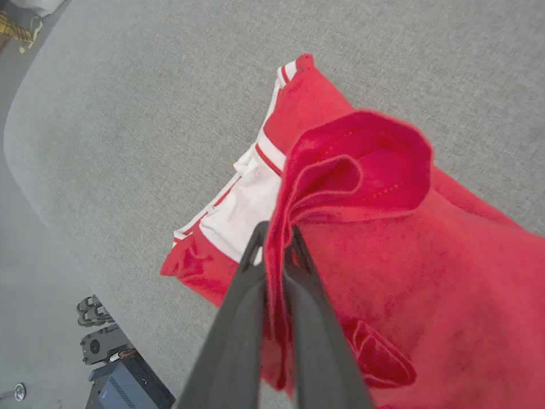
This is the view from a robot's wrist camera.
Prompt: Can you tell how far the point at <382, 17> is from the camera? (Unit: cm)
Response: 19.4

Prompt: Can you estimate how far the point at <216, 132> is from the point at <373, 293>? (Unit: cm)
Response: 15.9

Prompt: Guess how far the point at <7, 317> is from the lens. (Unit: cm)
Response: 101.0

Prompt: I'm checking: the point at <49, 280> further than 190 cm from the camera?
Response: No.

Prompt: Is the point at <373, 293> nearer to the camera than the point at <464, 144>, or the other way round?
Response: point at <373, 293>

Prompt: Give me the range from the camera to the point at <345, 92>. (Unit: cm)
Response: 19.0

